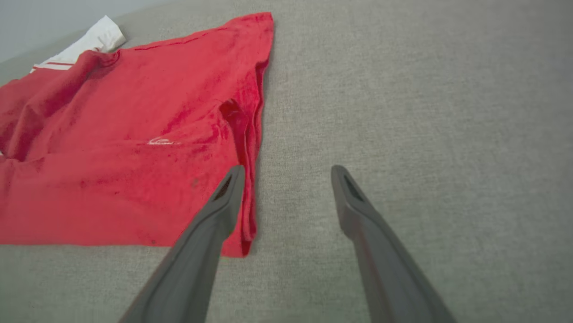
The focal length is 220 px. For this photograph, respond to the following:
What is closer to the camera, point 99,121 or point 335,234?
point 335,234

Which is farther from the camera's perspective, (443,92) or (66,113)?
(66,113)

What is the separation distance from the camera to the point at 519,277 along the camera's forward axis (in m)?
0.11

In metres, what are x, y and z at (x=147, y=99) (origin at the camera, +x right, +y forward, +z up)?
(-0.140, 0.216, 0.060)

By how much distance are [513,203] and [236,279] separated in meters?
0.18

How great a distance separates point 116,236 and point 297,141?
0.516 ft

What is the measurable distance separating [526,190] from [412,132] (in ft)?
0.25

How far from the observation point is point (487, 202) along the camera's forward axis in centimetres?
12.9

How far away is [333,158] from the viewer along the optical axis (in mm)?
156

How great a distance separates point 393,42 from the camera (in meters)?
0.19

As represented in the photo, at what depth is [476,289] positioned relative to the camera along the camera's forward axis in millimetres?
116

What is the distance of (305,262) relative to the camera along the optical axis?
13.7 cm

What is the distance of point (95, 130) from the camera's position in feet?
0.70

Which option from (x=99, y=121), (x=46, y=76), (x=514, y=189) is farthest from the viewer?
(x=46, y=76)

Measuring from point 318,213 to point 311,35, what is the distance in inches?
6.77

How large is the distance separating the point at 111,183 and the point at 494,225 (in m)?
0.28

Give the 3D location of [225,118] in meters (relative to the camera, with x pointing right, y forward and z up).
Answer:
(-0.047, 0.168, 0.032)

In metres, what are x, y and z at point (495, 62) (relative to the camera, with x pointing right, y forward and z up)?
(0.167, 0.165, 0.077)

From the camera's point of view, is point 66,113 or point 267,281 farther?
point 66,113

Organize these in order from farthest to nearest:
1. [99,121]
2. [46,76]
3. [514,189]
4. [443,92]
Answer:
1. [46,76]
2. [99,121]
3. [443,92]
4. [514,189]

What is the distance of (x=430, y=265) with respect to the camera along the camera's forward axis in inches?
4.86

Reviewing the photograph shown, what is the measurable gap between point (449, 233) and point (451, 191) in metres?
0.03

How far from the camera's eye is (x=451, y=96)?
0.521ft
